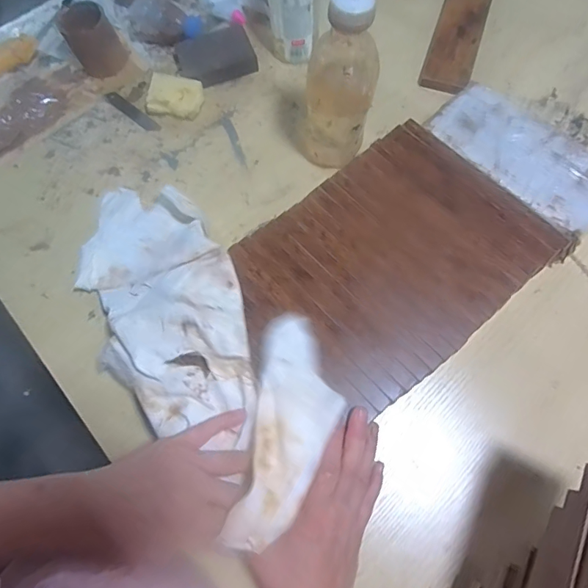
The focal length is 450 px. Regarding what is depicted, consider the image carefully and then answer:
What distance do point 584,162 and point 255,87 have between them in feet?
1.341

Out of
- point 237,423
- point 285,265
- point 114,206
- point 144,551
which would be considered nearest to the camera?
point 144,551

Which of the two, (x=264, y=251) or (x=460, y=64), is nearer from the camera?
(x=264, y=251)

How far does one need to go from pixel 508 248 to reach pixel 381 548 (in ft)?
0.996

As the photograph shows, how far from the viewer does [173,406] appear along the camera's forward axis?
405 mm

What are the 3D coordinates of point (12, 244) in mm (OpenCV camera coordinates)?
(-336, -59, 536)

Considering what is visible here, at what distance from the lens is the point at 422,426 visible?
0.452m

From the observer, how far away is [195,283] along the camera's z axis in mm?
440

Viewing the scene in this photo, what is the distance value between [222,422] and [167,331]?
0.096 meters

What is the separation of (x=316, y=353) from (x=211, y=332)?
97 millimetres

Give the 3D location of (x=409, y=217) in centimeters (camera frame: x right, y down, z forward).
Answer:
(11.8, -7.9, 45.6)

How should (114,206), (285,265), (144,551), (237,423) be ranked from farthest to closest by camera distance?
(114,206) > (285,265) > (237,423) > (144,551)

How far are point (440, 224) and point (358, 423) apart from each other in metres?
0.213

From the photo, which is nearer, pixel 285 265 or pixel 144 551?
pixel 144 551

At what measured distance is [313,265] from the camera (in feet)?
1.472

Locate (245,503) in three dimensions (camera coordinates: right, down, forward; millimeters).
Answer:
(-36, 153, 340)

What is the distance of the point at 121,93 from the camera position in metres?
0.600

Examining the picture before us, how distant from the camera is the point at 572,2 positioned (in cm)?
64.2

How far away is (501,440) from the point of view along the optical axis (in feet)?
1.460

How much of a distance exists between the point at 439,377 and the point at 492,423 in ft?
0.213

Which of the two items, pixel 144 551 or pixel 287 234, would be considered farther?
pixel 287 234

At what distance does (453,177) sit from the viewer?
471mm

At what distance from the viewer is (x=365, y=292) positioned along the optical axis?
43.8 cm
